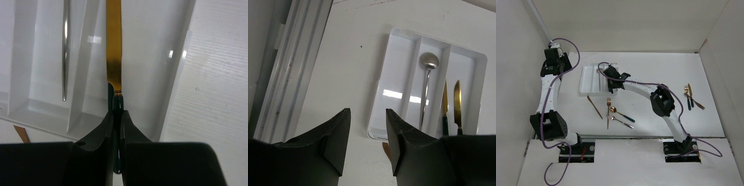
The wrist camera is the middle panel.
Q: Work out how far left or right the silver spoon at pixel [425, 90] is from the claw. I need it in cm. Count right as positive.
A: 14.3
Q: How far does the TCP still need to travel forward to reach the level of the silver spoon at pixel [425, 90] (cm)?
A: 17.5
